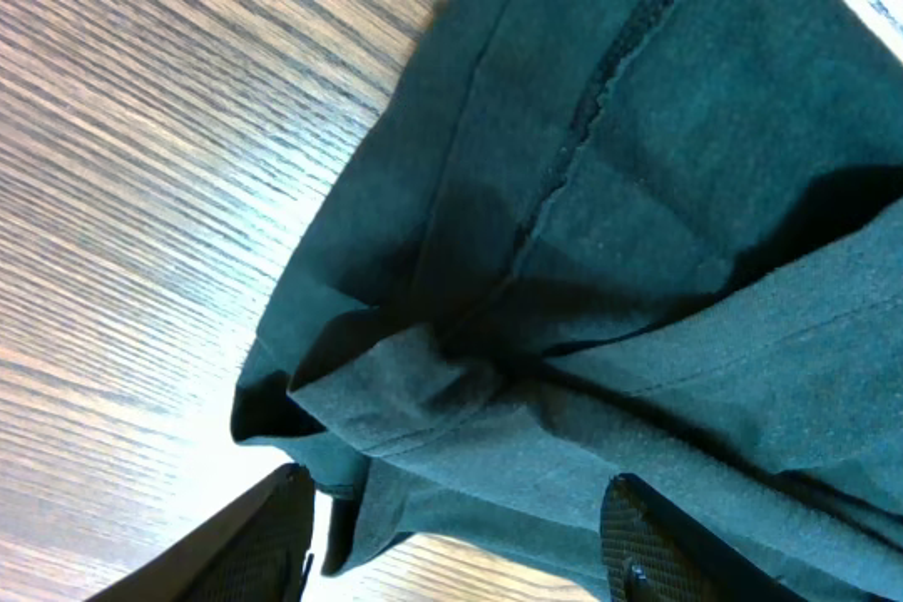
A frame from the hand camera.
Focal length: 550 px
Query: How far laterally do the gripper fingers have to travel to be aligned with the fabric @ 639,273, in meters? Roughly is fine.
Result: Approximately 0.04m right.
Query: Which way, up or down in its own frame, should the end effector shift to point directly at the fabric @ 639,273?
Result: It's up in the gripper's frame.
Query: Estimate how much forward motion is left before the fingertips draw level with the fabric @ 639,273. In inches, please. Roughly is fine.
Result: Roughly 2in.
